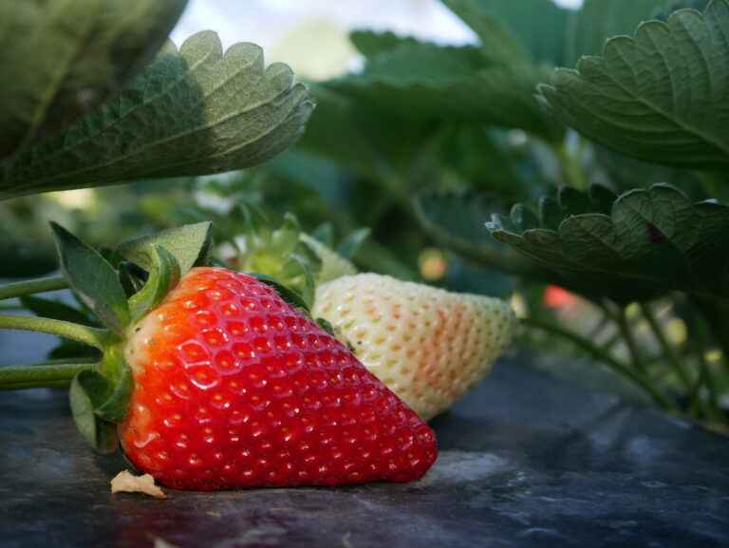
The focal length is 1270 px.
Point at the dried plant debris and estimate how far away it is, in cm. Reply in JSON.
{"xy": [136, 484], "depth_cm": 18.0}
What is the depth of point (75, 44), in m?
0.154
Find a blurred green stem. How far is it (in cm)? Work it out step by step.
Pixel: (607, 361)
Edge pixels: (527, 317), (677, 406)
Span in pixels = sqrt((677 - 527)**2 + (406 - 317)**2) = 174 px
Real span ~ 4.0 cm
Depth = focal length * real span / span in pixels = 1270 * 4.0 / 174 = 29.2 cm
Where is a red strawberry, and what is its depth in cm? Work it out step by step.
Pixel: (257, 396)
Edge pixels: (126, 350), (434, 459)
Span in pixels = sqrt((434 - 126)**2 + (459 - 350)**2) = 327 px
Real span ~ 4.7 cm
Depth = focal length * real span / span in pixels = 1270 * 4.7 / 327 = 18.3 cm
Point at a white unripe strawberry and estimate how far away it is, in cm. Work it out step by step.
Pixel: (418, 334)
Edge pixels: (315, 302), (495, 359)
Span in pixels = sqrt((495 - 315)**2 + (359 - 302)**2) = 189 px
Real span ~ 3.2 cm
Depth = focal length * real span / span in pixels = 1270 * 3.2 / 189 = 21.5 cm
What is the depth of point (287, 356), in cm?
18.3
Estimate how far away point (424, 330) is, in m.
0.212
